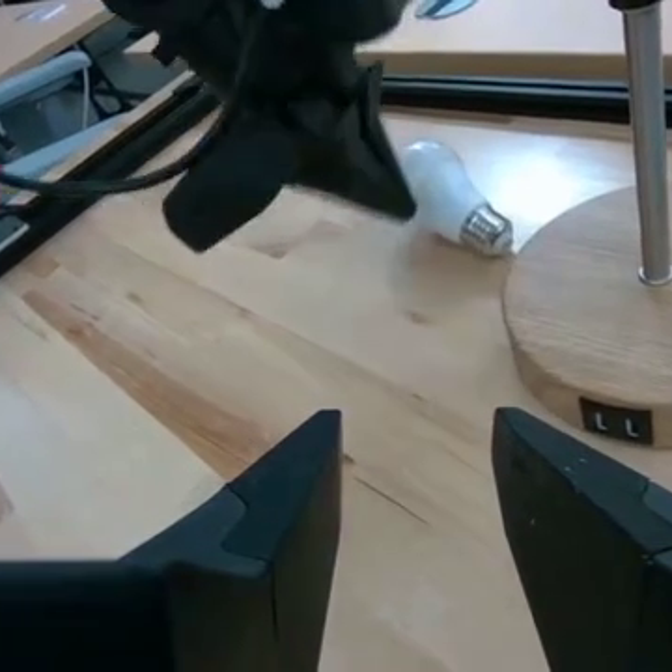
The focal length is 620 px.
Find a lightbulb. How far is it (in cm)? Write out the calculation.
Location: (454, 213)
Opposite edges: (424, 226), (474, 187)
Apparent size = √((474 - 424)² + (226 - 187)²) = 63 px
Actual size ≈ 3.8 cm
Depth = focal length · actual size / apparent size = 620 · 3.8 / 63 = 37.4 cm
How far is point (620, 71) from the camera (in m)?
0.47
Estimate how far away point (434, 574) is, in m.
0.25
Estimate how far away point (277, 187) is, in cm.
24.7
